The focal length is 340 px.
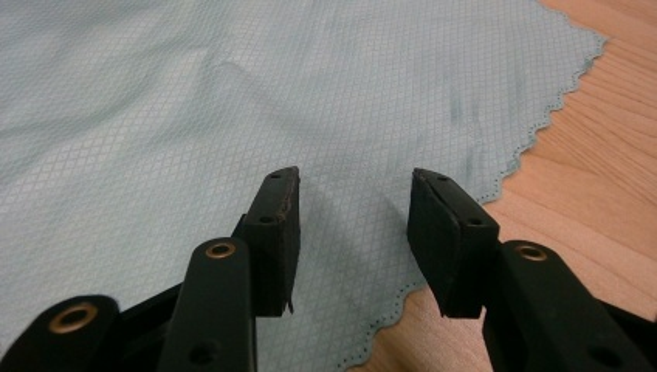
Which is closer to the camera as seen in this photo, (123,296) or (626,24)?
(123,296)

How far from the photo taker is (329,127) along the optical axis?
0.424ft

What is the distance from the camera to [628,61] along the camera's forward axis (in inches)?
5.82

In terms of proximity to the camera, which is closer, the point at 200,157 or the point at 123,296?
the point at 123,296

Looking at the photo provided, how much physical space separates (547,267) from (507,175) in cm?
6.5

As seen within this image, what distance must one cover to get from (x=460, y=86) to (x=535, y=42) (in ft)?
0.16

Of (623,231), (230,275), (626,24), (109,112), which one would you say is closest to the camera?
(230,275)

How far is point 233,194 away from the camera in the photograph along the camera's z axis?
11.6 centimetres

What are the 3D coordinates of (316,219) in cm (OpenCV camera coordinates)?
(-0.4, 1.1, 11.1)

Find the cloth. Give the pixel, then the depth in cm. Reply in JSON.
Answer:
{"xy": [233, 99], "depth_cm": 13.5}

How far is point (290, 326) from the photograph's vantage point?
0.09 m

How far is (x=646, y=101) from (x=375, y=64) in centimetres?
11.1

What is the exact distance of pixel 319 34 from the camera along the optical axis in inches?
6.07

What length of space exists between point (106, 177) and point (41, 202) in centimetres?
2.2

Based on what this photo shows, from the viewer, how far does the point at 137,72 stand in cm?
14.4

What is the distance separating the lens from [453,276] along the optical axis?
7.1cm

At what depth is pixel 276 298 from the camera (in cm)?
7.1

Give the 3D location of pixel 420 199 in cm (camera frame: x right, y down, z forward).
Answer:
(2.4, 0.4, 8.8)
